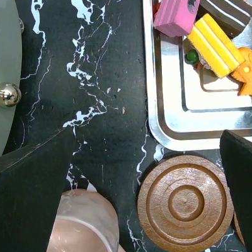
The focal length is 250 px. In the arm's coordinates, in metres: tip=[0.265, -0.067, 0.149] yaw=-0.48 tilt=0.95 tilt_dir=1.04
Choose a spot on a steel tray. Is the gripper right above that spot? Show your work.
Steel tray: pixel (165, 131)
Going straight down, the gripper lands at: (138, 129)
Error right in the picture ≈ 0.031 m
Error up in the picture ≈ -0.002 m
Picture right, in the arm's axes = (cos(yaw), sin(yaw)) = (cos(-0.48), sin(-0.48)) = (0.887, -0.462)
Picture up, in the arm's axes = (-sin(yaw), cos(yaw)) = (0.462, 0.887)
Move = error right · picture right + error up · picture up = 0.031 · (0.887, -0.462) + (-0.002) · (0.462, 0.887) = (0.027, -0.016) m
Target = tip + move = (0.265, -0.067) + (0.027, -0.016) = (0.292, -0.083) m
Length of the move = √(0.027² + (-0.016)²) = 0.031 m
Lined up (within 0.02 m)? 0.031 ≥ 0.02, so no
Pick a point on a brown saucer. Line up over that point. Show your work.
Brown saucer: pixel (185, 202)
Going straight down, the gripper lands at: (138, 129)
Error right in the picture ≈ 0.053 m
Error up in the picture ≈ -0.082 m
Picture right, in the arm's axes = (cos(yaw), sin(yaw)) = (cos(-0.48), sin(-0.48)) = (0.887, -0.462)
Picture up, in the arm's axes = (-sin(yaw), cos(yaw)) = (0.462, 0.887)
Move = error right · picture right + error up · picture up = 0.053 · (0.887, -0.462) + (-0.082) · (0.462, 0.887) = (0.009, -0.097) m
Target = tip + move = (0.265, -0.067) + (0.009, -0.097) = (0.274, -0.164) m
Length of the move = √(0.009² + (-0.097)²) = 0.097 m
Lined up already (within 0.02 m)? 0.097 ≥ 0.02, so no
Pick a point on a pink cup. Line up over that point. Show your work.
Pink cup: pixel (83, 228)
Going straight down, the gripper lands at: (138, 129)
Error right in the picture ≈ -0.044 m
Error up in the picture ≈ -0.075 m
Picture right, in the arm's axes = (cos(yaw), sin(yaw)) = (cos(-0.48), sin(-0.48)) = (0.887, -0.462)
Picture up, in the arm's axes = (-sin(yaw), cos(yaw)) = (0.462, 0.887)
Move = error right · picture right + error up · picture up = -0.044 · (0.887, -0.462) + (-0.075) · (0.462, 0.887) = (-0.074, -0.046) m
Target = tip + move = (0.265, -0.067) + (-0.074, -0.046) = (0.191, -0.113) m
Length of the move = √((-0.074)² + (-0.046)²) = 0.087 m
Lined up already (within 0.02 m)? 0.087 ≥ 0.02, so no
